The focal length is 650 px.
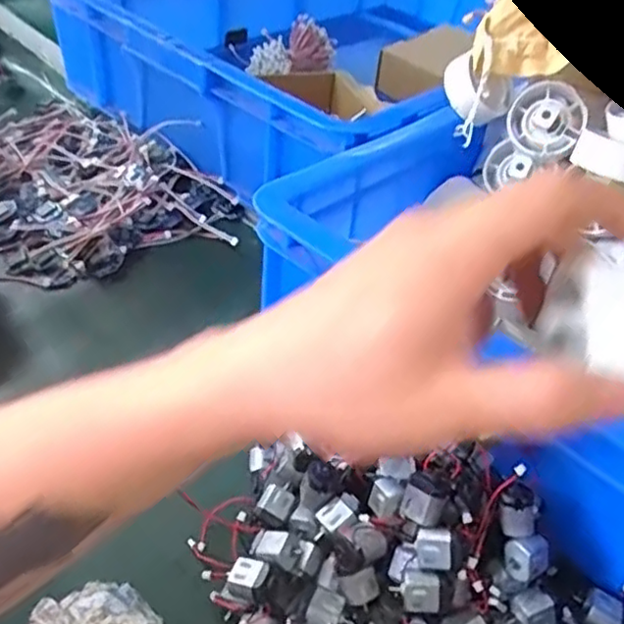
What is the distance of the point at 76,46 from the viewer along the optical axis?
68.4cm

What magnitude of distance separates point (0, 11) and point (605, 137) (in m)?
0.739

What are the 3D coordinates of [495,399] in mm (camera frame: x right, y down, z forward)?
(55, 26, 197)

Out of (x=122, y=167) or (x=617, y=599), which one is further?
(x=122, y=167)

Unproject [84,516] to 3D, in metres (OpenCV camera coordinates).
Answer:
(-0.081, 0.073, 0.232)

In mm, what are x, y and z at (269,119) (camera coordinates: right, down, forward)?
(-34, -153, 517)

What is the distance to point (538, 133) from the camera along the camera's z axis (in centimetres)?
48.5

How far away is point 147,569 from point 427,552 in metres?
0.162

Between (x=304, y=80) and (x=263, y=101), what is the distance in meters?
0.210

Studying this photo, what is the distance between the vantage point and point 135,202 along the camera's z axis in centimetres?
56.9

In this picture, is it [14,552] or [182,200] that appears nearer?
[14,552]

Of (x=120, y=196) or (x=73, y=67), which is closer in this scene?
(x=120, y=196)

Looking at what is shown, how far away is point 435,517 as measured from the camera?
31.5cm

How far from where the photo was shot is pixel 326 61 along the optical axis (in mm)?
778

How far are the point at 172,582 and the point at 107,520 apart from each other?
0.140 meters

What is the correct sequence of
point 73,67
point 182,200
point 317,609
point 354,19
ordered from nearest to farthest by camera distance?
1. point 317,609
2. point 182,200
3. point 73,67
4. point 354,19

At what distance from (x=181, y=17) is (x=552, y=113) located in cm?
49.5

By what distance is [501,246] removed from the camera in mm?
205

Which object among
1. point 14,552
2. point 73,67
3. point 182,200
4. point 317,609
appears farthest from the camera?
point 73,67

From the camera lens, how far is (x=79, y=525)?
234mm

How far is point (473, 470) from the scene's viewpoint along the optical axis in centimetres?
33.7

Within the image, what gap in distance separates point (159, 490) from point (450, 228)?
0.465 ft

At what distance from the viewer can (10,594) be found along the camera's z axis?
248 millimetres
